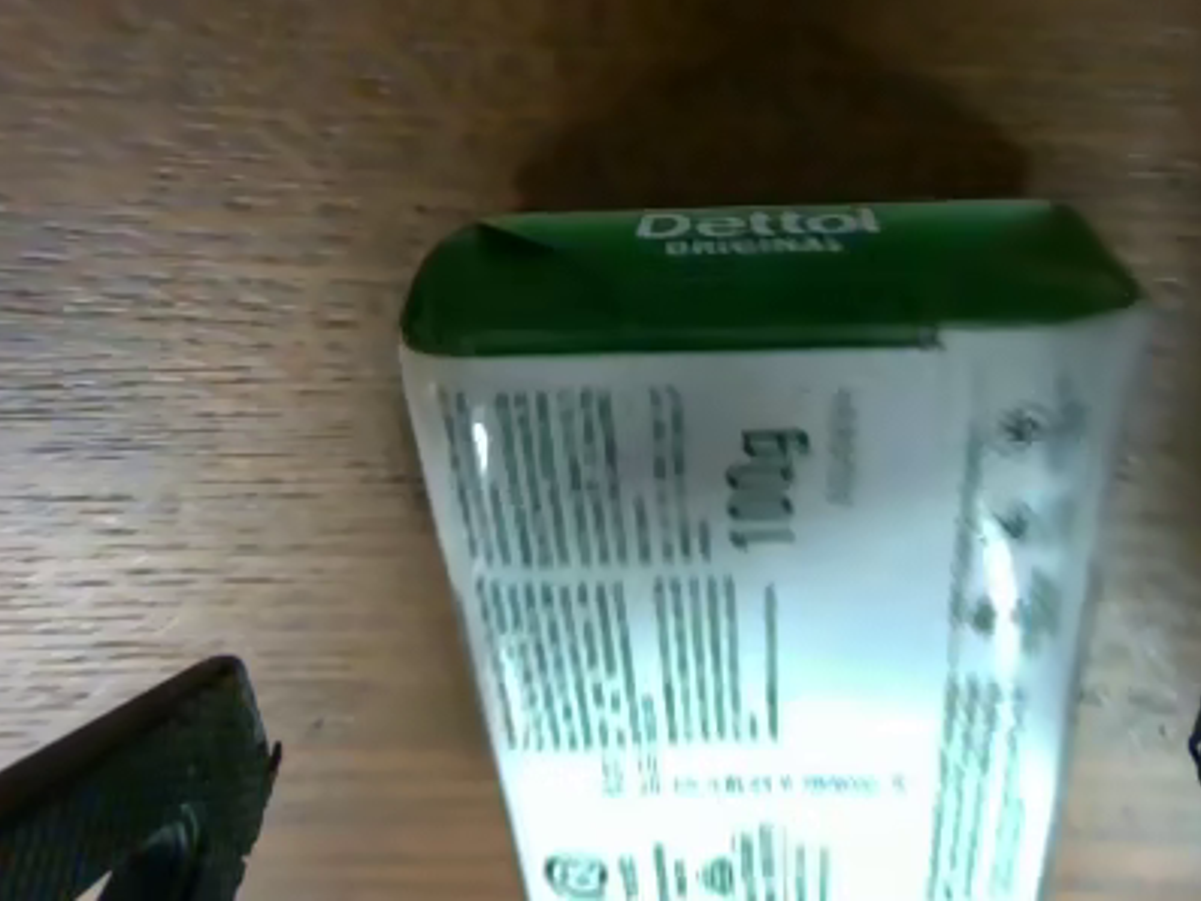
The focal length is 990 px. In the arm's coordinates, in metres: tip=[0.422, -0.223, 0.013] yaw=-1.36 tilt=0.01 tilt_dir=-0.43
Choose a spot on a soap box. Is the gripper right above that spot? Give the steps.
Soap box: pixel (775, 539)
Going straight down, the gripper lands at: (733, 706)
Error right in the image: about 0.003 m
Error up in the image: about 0.026 m
Image right, in the arm's axes = (cos(yaw), sin(yaw)) = (cos(-1.36), sin(-1.36)) = (0.209, -0.978)
Image up, in the arm's axes = (-sin(yaw), cos(yaw)) = (0.978, 0.209)
Move = error right * image right + error up * image up = 0.003 * (0.209, -0.978) + 0.026 * (0.978, 0.209) = (0.026, 0.002) m
New position = tip + move = (0.422, -0.223) + (0.026, 0.002) = (0.448, -0.221) m
Distance to move = sqrt(0.026^2 + 0.002^2) = 0.026 m
Lined up (within 0.02 m)? 0.026 >= 0.02, so no
